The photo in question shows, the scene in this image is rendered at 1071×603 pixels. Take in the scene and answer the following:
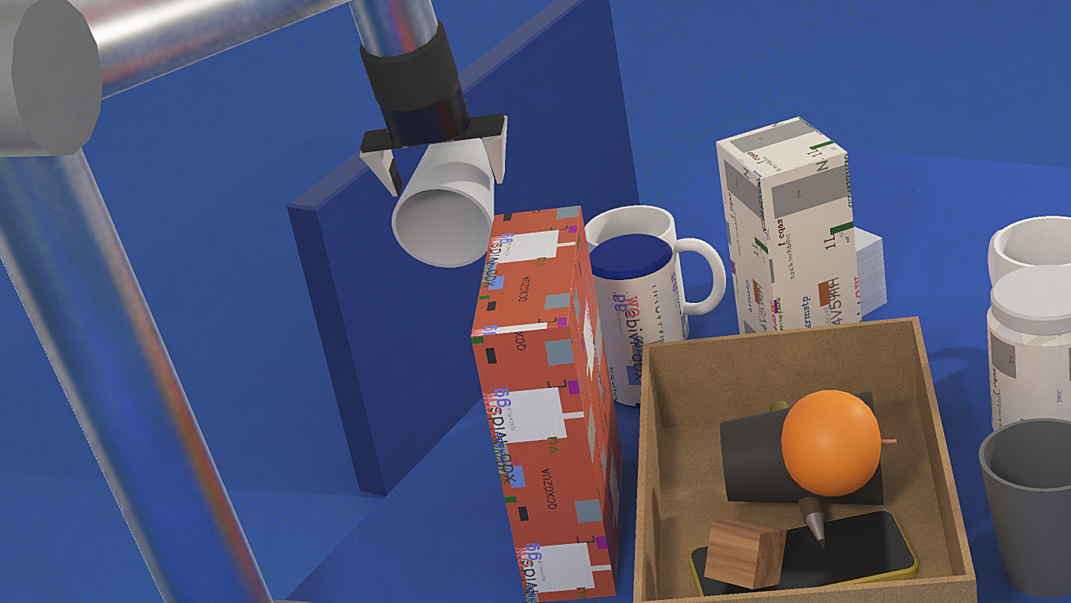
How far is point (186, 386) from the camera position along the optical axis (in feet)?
10.333

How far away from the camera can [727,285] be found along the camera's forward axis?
1541 millimetres

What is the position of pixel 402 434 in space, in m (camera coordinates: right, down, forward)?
(-0.204, 0.202, 2.764)

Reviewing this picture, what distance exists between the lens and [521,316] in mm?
1122

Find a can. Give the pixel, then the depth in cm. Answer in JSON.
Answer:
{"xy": [634, 306], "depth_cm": 134.8}

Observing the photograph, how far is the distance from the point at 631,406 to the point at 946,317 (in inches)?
10.47

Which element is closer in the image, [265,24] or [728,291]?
[265,24]

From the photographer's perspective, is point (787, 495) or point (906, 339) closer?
point (787, 495)

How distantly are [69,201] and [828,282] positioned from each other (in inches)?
26.75

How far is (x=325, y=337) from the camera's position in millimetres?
2639

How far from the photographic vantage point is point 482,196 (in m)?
1.319

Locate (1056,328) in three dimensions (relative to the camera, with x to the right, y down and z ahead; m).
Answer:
(0.347, 0.018, 1.208)

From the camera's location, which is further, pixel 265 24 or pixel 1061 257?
pixel 1061 257

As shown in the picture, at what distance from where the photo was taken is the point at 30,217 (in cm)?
82.8

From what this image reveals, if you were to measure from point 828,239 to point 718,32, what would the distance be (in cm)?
288.7

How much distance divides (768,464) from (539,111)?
1.830 meters

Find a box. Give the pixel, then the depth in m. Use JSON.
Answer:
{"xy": [550, 404], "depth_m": 1.133}

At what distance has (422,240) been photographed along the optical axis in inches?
53.49

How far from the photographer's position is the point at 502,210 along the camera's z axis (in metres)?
2.929
